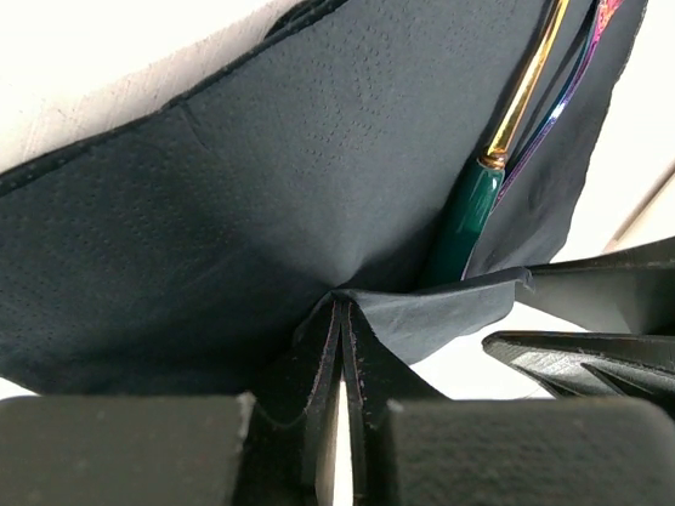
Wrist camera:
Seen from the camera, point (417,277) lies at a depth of 6.7 in.
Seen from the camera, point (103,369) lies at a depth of 3.7 in.
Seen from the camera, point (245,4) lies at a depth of 2.8 in.
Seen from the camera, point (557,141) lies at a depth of 6.7 in.
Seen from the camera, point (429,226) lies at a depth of 5.9 in.
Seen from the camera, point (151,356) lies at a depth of 4.0 in.
